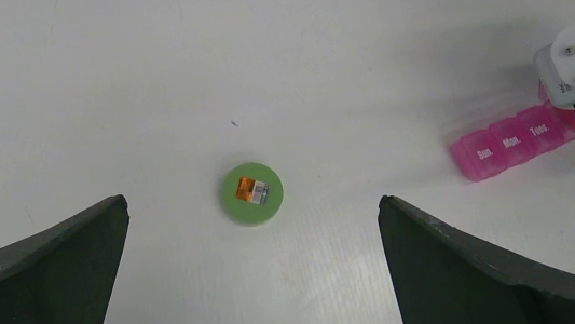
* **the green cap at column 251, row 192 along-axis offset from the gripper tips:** 10.7 centimetres.
